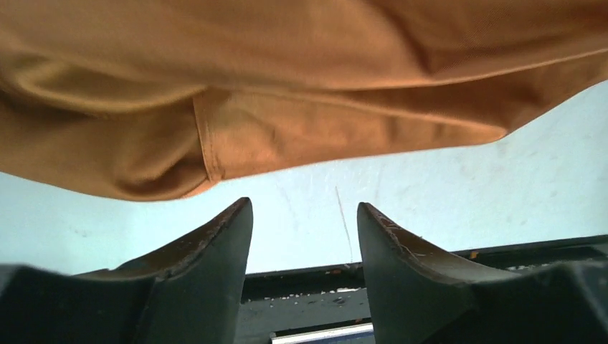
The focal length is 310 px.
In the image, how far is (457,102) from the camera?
0.753 ft

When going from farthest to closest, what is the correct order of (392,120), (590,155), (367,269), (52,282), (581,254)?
(581,254)
(590,155)
(392,120)
(367,269)
(52,282)

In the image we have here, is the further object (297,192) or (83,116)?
(297,192)

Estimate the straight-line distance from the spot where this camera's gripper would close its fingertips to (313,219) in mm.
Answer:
92

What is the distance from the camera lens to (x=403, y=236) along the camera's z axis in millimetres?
99

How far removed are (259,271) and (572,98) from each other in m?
0.300

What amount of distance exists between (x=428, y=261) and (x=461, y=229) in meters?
0.240

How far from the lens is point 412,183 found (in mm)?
250

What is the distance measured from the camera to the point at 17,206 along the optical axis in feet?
0.596

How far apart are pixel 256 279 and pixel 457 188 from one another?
0.614 feet

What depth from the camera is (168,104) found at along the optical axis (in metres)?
0.174

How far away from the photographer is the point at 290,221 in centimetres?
23.5

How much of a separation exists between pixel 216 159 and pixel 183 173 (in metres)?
0.023

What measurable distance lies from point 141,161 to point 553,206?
370 mm

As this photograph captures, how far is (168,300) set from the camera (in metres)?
0.062

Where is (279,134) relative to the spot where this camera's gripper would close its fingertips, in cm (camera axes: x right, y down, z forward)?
(-1.6, -4.4, 5.6)

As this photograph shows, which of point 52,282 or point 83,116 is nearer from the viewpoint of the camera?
point 52,282

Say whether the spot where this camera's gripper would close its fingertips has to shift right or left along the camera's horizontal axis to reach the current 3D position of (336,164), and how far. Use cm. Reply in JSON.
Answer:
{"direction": "right", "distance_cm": 2.4}

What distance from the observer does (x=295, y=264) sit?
252 mm

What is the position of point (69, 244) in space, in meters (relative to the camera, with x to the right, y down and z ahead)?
(-0.153, 0.046, 0.198)

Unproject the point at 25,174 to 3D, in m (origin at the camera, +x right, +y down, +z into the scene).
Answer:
(-0.144, 0.001, 0.156)

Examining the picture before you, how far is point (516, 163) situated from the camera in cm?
27.2

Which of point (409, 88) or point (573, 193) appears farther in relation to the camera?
point (573, 193)

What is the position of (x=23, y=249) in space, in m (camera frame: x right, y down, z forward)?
(-0.177, 0.048, 0.192)

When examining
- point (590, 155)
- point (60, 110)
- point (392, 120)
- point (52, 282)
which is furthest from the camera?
point (590, 155)

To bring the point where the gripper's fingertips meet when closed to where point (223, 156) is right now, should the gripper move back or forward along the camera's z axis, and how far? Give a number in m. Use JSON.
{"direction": "forward", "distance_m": 0.052}

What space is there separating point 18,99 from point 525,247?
1.399 ft
